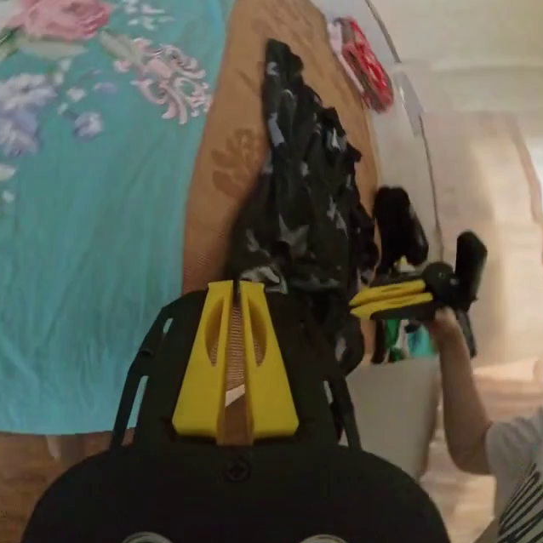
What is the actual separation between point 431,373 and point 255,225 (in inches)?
48.30

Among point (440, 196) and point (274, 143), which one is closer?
point (274, 143)

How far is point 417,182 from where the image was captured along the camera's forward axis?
1177 millimetres

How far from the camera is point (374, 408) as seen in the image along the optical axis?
112.4 cm

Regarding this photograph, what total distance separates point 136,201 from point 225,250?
0.358 feet

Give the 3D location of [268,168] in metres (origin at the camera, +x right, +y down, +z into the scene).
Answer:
(-0.002, -0.158, 0.355)

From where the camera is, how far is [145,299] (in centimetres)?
17.2

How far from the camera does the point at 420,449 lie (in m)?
0.91

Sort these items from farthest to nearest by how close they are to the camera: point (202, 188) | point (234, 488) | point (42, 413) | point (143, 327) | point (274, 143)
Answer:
point (274, 143)
point (202, 188)
point (143, 327)
point (42, 413)
point (234, 488)

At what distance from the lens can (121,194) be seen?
0.17 meters

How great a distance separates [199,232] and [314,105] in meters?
0.53

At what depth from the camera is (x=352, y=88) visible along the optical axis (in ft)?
3.66

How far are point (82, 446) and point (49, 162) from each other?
0.701 ft

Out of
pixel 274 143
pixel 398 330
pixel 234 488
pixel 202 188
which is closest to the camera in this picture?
pixel 234 488

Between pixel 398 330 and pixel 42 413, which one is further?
pixel 398 330

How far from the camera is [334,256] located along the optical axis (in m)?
0.52

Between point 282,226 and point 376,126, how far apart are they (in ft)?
5.00

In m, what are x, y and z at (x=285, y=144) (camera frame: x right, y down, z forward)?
(0.029, -0.221, 0.389)

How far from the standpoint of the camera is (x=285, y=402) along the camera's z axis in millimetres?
66

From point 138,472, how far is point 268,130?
1.454ft

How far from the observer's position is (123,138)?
169 mm

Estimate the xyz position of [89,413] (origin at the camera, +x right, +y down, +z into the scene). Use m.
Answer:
(-0.128, 0.101, 0.119)
